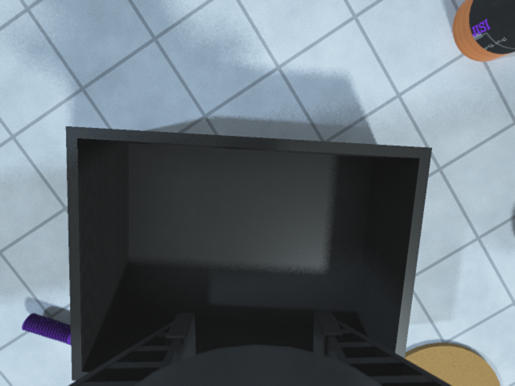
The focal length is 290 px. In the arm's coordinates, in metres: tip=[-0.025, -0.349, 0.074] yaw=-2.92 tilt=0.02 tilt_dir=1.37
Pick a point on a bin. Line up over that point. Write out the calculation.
Bin: pixel (238, 238)
Spot straight below the gripper: (255, 246)
Error right in the picture ≈ -0.011 m
Error up in the picture ≈ 0.006 m
Picture right, in the arm's axes = (cos(yaw), sin(yaw)) = (cos(-2.92), sin(-2.92)) = (-0.976, -0.220)
Picture up, in the arm's axes = (-sin(yaw), cos(yaw)) = (0.220, -0.976)
Move = error right * picture right + error up * picture up = -0.011 * (-0.976, -0.220) + 0.006 * (0.220, -0.976) = (0.012, -0.003) m
New position = tip + move = (-0.025, -0.349) + (0.012, -0.003) = (-0.013, -0.352) m
Distance to move = sqrt(0.012^2 + (-0.003)^2) = 0.012 m
Already lined up (within 0.02 m)? 0.012 < 0.02, so yes
